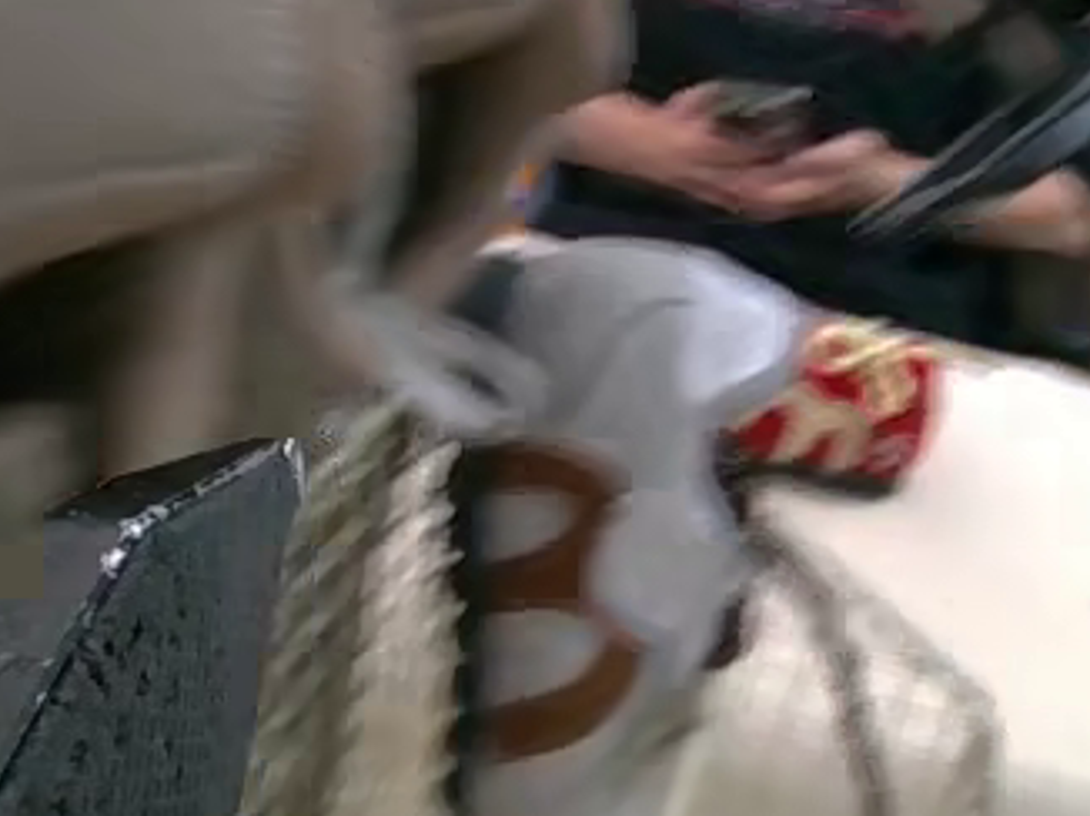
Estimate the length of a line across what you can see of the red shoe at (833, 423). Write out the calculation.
Physical size ≈ 7.9 cm
Endpoints: (816, 484), (862, 323)
Apparent size = √((862 - 816)² + (484 - 323)²) = 167 px
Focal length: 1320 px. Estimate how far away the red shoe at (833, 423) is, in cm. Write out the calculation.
Distance = focal length · physical size / apparent size = 1320 · 7.9 / 167 = 62.4 cm
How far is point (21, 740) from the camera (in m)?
0.061
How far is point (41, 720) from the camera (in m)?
0.063
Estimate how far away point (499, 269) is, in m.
0.253
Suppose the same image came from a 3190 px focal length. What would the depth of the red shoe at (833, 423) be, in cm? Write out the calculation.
Distance = focal length · physical size / apparent size = 3190 · 7.9 / 167 = 150.9 cm
